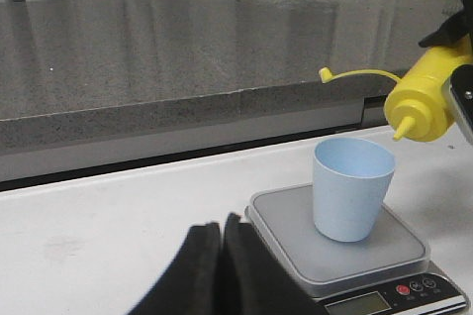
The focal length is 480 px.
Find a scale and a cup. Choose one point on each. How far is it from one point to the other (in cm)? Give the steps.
Scale: at (379, 283), depth ≈ 44.9 cm
Cup: at (352, 167), depth ≈ 49.0 cm
Offset across the image ≈ 10.5 cm
Depth offset = 49.0 − 44.9 = 4.1 cm
Straight-line distance = √(offset across the image² + depth offset²) = √(10.5² + 4.1²) = 11.3 cm
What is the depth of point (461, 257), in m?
0.513
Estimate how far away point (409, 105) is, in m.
0.438
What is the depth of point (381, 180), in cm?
43.1
